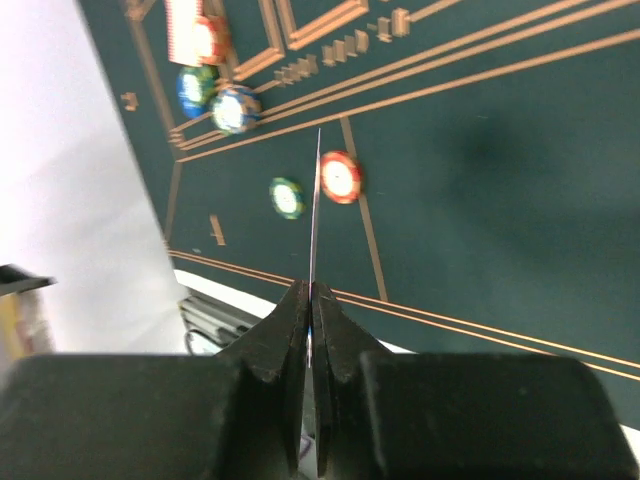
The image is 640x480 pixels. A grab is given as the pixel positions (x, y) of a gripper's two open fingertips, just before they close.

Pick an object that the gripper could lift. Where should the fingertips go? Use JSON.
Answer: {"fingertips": [[227, 84], [251, 143]]}

